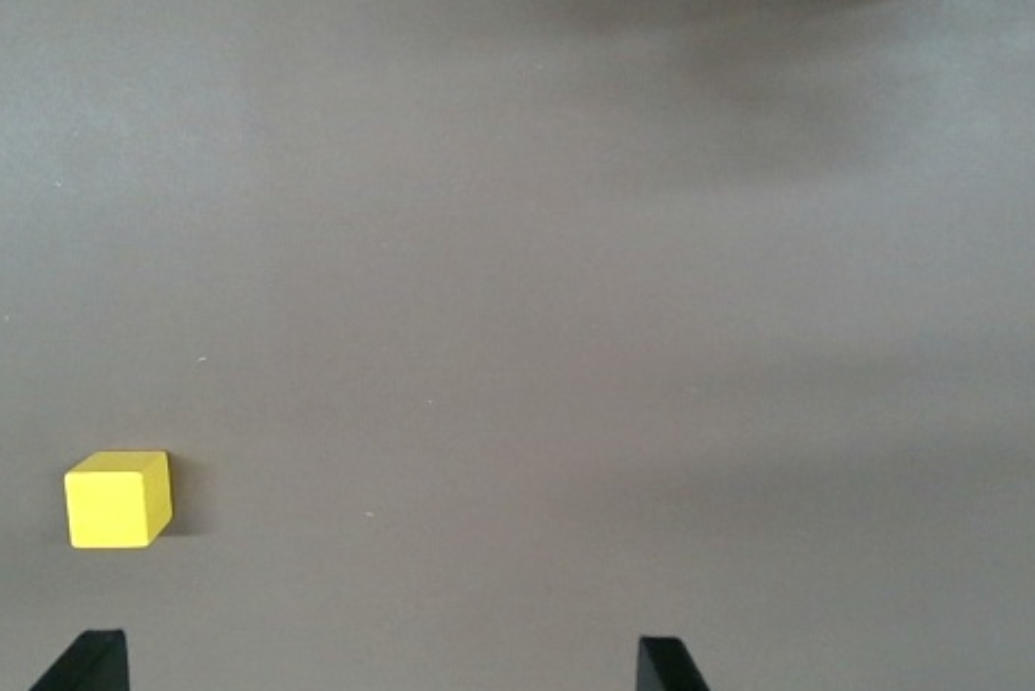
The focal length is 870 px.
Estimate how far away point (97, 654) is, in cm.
14.0
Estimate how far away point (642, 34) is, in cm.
53.4
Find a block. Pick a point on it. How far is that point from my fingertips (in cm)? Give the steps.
Where the fingertips would meet: pixel (391, 658), depth ≈ 16.4 cm
Block: pixel (117, 490), depth ≈ 52.9 cm
Ahead = object depth − fingertip depth = 52.9 − 16.4 = 36.5 cm
Right of the fingertips ≈ -19.2 cm
Down from the fingertips ≈ 3.1 cm
Total distance = √(ahead² + right² + down²) = √(36.5² + (-19.2)² + 3.1²) = 41.4 cm
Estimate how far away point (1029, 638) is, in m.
0.592
